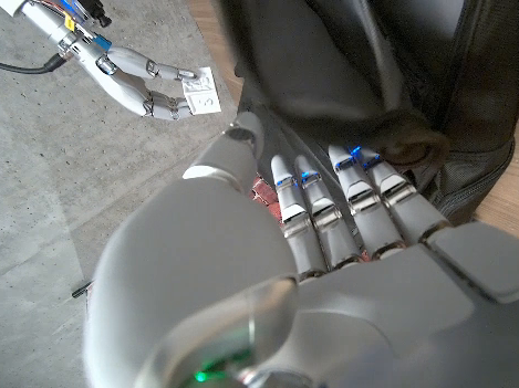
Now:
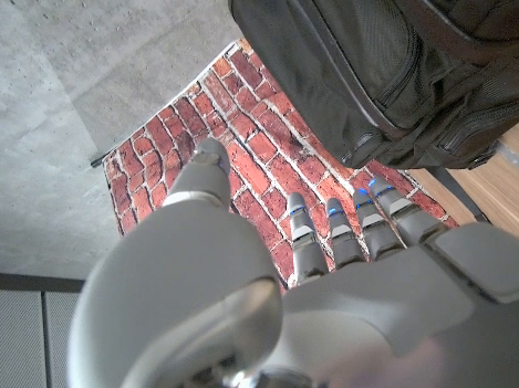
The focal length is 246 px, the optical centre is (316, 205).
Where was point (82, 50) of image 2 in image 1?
[93, 186]
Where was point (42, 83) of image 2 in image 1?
[46, 218]
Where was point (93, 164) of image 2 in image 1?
[75, 293]
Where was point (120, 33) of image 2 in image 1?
[130, 170]
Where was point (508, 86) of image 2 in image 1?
[468, 170]
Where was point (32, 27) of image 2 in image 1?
[52, 172]
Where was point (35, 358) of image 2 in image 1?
out of view
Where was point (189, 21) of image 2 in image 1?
[192, 157]
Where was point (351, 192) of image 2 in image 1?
hidden
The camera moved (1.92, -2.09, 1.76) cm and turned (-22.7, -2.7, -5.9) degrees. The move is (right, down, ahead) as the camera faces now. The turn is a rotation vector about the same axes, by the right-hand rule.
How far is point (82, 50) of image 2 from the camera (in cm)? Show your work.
Match in image 1: (93, 186)
Lens distortion: small, but non-square pixels can throw off triangulation
Estimated depth ≈ 75.0 cm
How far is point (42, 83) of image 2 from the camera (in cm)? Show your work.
Match in image 1: (46, 218)
Lens distortion: small, but non-square pixels can throw off triangulation
Estimated depth ≈ 75.4 cm
